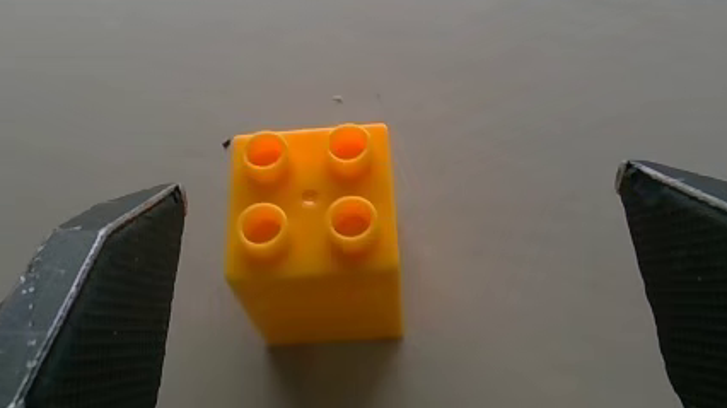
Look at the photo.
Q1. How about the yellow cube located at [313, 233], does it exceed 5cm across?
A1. no

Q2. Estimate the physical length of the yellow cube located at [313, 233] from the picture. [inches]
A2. 1.9in

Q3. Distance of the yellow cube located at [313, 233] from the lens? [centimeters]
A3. 12.5cm

